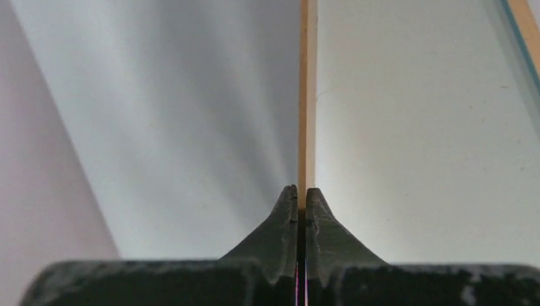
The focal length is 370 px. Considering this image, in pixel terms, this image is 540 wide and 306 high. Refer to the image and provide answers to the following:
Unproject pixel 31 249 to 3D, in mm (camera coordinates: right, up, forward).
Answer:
(-310, -126, 522)

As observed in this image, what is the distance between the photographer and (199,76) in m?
0.475

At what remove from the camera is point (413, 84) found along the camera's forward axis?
378 mm

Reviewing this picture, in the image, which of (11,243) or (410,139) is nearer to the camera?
(410,139)

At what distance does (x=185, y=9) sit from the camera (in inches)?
18.38

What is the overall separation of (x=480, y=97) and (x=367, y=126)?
118 mm

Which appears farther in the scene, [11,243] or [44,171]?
[44,171]

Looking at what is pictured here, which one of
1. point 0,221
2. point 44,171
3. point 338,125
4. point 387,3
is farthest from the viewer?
point 44,171

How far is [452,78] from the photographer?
363mm

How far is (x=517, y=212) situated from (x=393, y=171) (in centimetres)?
13.2

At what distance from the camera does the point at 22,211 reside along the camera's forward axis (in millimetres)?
531

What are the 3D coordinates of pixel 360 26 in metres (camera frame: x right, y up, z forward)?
(0.097, 0.136, 0.390)

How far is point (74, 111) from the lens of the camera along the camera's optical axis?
562 millimetres

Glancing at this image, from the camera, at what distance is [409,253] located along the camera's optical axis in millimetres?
410

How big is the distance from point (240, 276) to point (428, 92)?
386 mm

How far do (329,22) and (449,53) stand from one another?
13.0cm

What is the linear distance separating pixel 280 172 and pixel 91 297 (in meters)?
0.423

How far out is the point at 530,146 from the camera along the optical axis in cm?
34.4

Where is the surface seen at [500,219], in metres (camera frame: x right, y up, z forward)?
(0.241, -0.070, 0.366)

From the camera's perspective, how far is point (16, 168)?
21.40 inches

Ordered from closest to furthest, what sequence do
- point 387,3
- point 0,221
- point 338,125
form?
1. point 387,3
2. point 338,125
3. point 0,221

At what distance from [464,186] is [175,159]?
14.04 inches

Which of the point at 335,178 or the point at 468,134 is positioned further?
the point at 335,178
